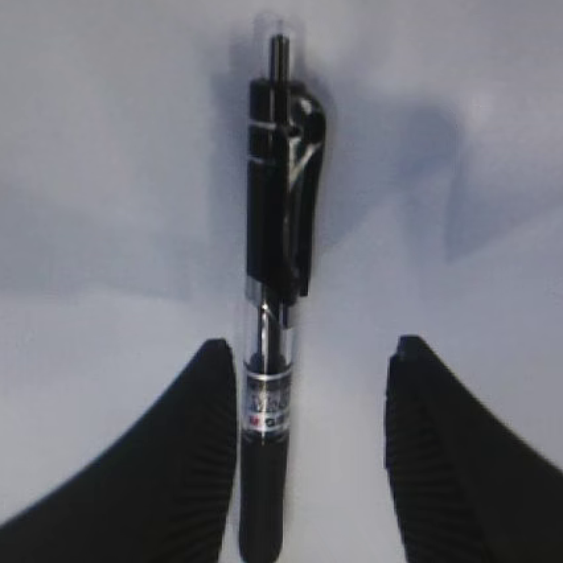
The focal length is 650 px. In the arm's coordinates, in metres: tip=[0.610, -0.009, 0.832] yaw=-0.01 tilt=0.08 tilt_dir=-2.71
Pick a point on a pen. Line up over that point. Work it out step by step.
Pen: pixel (287, 127)
Going straight down, the gripper lands at: (314, 277)
Gap right in the image: about -0.006 m
Gap up in the image: about 0.034 m
Image right, in the arm's axes = (cos(yaw), sin(yaw)) = (cos(-0.01), sin(-0.01)) = (1.000, -0.010)
Image up, in the arm's axes = (-sin(yaw), cos(yaw)) = (0.010, 1.000)
Move = gap right * image right + gap up * image up = -0.006 * (1.000, -0.010) + 0.034 * (0.010, 1.000) = (-0.006, 0.034) m
New position = tip + move = (0.610, -0.009) + (-0.006, 0.034) = (0.604, 0.025) m
Distance to move = sqrt((-0.006)^2 + 0.034^2) = 0.035 m
Lined up already (within 0.02 m)? 0.035 >= 0.02, so no
